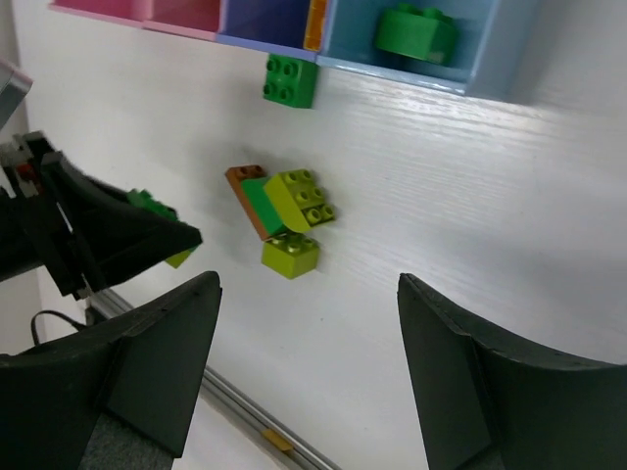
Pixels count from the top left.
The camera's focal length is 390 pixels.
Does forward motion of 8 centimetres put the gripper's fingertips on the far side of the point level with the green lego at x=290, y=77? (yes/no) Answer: no
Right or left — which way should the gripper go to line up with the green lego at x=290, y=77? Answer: left
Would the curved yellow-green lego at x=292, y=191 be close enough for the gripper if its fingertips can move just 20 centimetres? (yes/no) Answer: yes
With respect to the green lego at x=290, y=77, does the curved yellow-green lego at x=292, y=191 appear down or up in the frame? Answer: down
